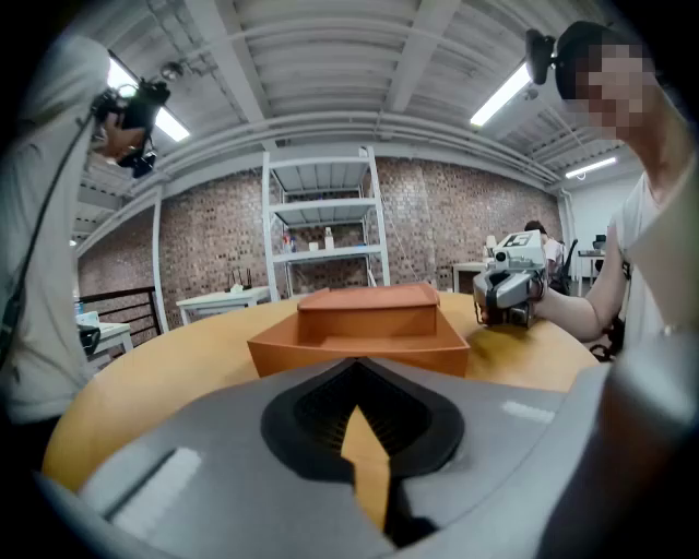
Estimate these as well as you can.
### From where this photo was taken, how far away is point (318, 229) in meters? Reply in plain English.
The camera sees point (318, 229) at a depth of 1.93 m.

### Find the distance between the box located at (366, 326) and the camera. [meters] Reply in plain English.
From the lens, the box located at (366, 326) is about 0.28 m away.

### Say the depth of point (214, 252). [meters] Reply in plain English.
The distance from the camera to point (214, 252) comes out to 1.76 m.

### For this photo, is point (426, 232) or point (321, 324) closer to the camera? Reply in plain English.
Measured from the camera, the closer of point (426, 232) and point (321, 324) is point (321, 324).

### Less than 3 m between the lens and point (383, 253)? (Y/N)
Y.

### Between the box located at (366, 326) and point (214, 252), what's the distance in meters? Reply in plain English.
The distance from the box located at (366, 326) to point (214, 252) is 2.37 m.

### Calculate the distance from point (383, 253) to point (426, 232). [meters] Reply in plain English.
Point (383, 253) and point (426, 232) are 1.09 m apart.

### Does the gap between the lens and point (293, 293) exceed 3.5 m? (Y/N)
N.

